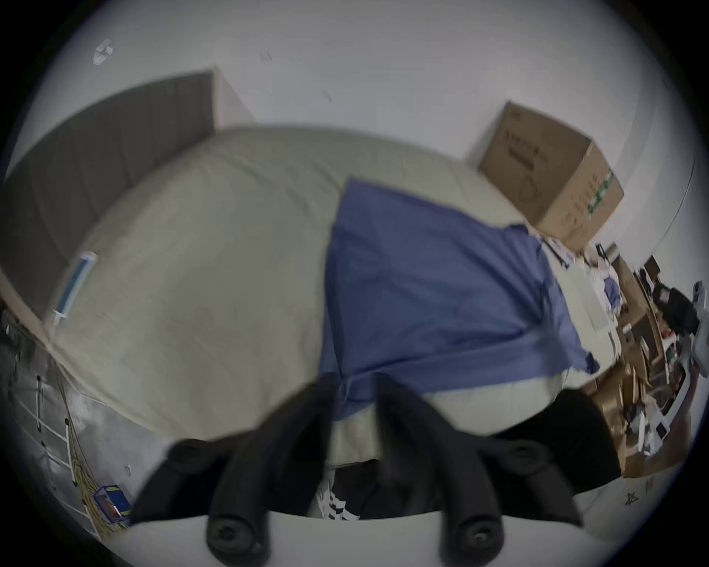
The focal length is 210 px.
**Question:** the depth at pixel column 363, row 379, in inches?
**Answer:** about 7.8 inches

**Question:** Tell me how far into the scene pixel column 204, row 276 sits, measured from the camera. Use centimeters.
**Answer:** about 24.3 centimeters

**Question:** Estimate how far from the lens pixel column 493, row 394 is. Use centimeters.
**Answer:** about 21.4 centimeters

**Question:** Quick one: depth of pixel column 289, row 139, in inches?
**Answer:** about 25.3 inches

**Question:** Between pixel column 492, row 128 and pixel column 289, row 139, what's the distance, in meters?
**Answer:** about 1.093 meters

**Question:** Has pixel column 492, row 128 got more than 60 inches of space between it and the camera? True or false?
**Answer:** false

